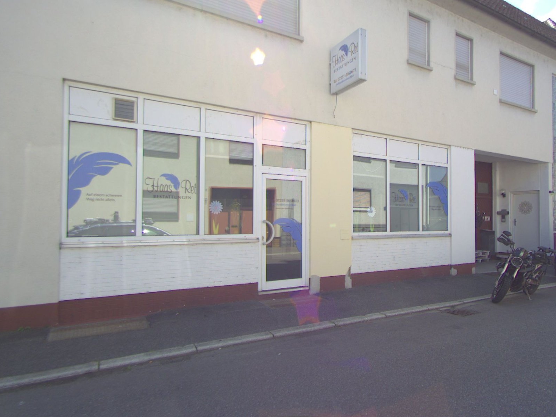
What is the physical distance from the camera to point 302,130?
6.87m

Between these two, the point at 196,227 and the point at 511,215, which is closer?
the point at 196,227

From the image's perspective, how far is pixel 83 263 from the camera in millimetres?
5129

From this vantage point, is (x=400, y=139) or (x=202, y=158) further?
(x=400, y=139)

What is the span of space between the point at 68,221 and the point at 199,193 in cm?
189

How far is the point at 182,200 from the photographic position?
19.1 ft

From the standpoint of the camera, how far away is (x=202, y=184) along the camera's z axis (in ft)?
19.6

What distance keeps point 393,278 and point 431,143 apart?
11.3 feet

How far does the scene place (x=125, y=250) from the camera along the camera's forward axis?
210 inches

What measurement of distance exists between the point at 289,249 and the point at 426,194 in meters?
4.93

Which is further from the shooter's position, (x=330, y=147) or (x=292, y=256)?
(x=292, y=256)

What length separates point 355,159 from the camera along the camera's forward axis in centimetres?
755

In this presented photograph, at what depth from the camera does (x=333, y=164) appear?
705 centimetres

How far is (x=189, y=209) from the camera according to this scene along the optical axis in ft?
19.5

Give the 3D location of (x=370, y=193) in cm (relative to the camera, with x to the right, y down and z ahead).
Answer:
(284, -44, 1033)

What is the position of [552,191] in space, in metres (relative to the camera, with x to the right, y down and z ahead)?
(9.44, -0.55, 11.20)

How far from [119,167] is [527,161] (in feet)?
41.7

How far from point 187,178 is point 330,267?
128 inches

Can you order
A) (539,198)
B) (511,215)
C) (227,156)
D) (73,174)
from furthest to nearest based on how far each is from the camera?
(511,215) → (539,198) → (227,156) → (73,174)

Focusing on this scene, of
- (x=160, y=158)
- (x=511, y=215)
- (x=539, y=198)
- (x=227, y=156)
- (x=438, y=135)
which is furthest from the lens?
(x=511, y=215)

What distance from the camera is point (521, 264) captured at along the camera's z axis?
6348 mm

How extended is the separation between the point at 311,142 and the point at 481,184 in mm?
9006

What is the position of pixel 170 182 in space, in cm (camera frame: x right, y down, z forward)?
(-174, -41, 570)
